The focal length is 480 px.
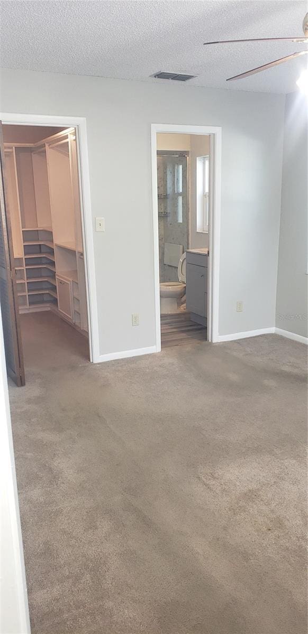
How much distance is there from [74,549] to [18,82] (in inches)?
129

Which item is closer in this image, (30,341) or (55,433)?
(55,433)

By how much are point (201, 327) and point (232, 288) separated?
0.78m

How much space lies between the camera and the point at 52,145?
5.66 metres

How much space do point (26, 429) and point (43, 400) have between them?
1.49 ft

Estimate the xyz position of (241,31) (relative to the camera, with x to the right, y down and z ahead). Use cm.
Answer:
(52, -172, 289)

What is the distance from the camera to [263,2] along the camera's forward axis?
2.44m

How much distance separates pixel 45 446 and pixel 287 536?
1536 millimetres

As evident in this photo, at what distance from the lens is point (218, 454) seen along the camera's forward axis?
2.83 meters

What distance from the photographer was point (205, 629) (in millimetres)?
1701

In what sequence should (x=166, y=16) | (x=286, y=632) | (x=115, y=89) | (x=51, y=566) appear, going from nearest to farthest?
(x=286, y=632), (x=51, y=566), (x=166, y=16), (x=115, y=89)

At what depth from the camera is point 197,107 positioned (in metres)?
4.38

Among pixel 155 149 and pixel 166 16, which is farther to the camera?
pixel 155 149

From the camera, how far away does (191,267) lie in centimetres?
573

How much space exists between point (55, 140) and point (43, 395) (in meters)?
3.16

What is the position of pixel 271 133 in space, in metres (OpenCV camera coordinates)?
(1.18, -1.84, 4.82)

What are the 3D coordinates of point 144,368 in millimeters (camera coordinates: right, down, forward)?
(-82, 459, 4266)

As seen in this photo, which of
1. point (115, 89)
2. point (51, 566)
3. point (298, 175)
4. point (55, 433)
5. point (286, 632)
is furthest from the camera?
point (298, 175)

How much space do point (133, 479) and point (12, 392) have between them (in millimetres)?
1611

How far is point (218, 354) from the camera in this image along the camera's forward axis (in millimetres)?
4609

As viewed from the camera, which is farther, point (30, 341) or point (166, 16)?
point (30, 341)

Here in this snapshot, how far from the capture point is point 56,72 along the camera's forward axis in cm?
371

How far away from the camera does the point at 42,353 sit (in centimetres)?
476
